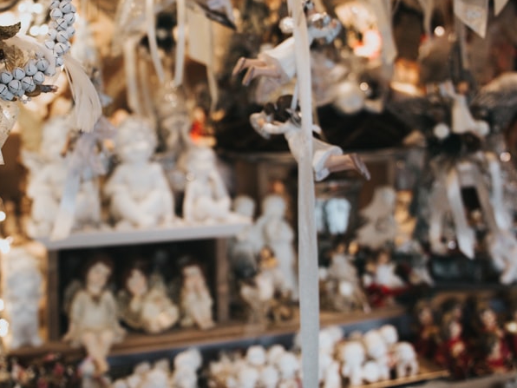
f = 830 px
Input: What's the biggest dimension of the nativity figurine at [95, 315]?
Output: around 5.5 inches
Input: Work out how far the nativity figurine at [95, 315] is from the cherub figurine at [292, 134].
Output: around 15.5 inches
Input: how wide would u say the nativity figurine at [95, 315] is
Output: around 2.4 inches
